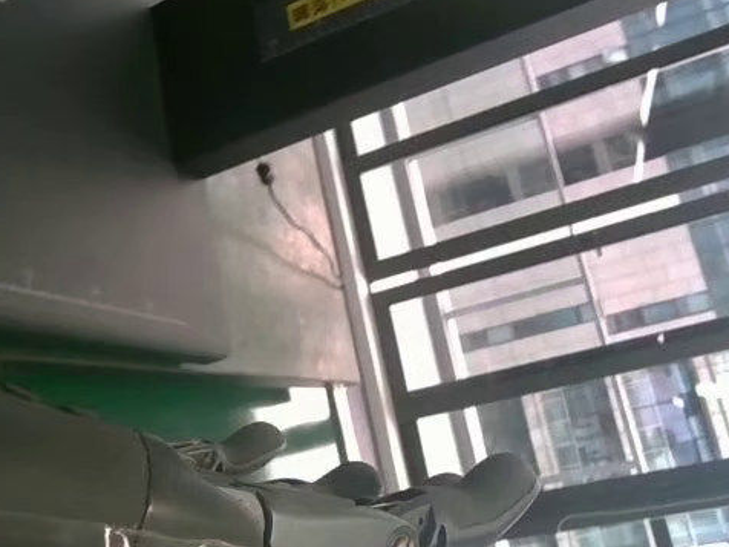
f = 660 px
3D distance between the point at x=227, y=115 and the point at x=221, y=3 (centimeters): 9.2
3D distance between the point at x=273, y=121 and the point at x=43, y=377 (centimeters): 23.3
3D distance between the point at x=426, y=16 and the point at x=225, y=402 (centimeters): 35.6
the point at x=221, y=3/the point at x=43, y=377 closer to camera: point at x=43, y=377
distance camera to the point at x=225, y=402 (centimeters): 58.1
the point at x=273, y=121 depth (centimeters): 48.3
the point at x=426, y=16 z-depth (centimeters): 44.8
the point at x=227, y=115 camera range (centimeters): 49.7
